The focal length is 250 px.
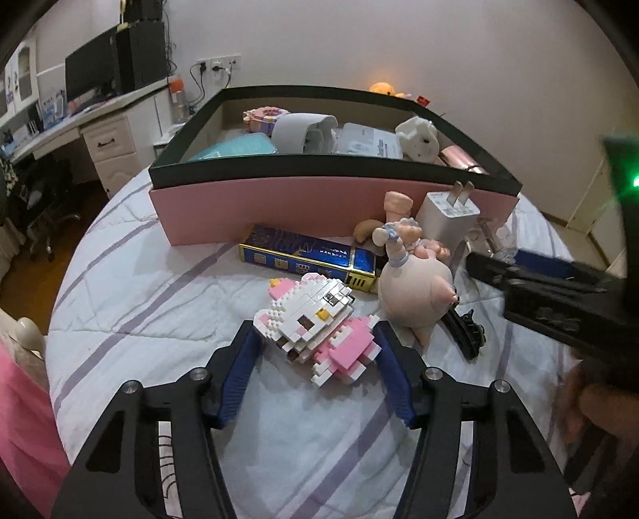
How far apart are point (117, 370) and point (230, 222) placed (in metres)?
0.110

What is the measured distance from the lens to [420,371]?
77mm

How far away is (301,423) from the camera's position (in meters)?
0.089

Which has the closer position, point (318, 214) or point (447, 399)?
point (447, 399)

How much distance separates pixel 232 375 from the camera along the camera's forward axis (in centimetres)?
7.8

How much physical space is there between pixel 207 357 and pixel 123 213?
157 millimetres

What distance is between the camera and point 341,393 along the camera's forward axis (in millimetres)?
100

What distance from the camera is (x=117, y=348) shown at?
96 mm

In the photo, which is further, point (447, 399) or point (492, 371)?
point (492, 371)

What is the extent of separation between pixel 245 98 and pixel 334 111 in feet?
0.402

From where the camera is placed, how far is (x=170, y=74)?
877mm

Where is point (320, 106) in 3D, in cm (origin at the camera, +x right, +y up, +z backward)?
(1.0, 21.5, -28.9)

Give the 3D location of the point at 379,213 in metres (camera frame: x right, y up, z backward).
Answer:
(0.042, 0.032, -0.152)

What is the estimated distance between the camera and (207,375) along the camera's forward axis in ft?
0.238

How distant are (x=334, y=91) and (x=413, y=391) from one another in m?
0.347

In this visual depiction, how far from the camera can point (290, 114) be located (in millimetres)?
185

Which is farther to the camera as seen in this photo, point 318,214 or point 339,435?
point 318,214

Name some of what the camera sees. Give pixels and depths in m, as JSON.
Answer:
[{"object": "black hair clip", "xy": [465, 329], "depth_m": 0.117}, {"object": "white fan", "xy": [304, 132], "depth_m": 0.172}, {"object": "bed", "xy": [160, 304], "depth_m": 0.119}, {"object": "teal packet", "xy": [236, 149], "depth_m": 0.161}, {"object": "white plush", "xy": [417, 138], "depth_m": 0.230}, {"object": "pig doll", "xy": [415, 284], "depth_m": 0.104}]
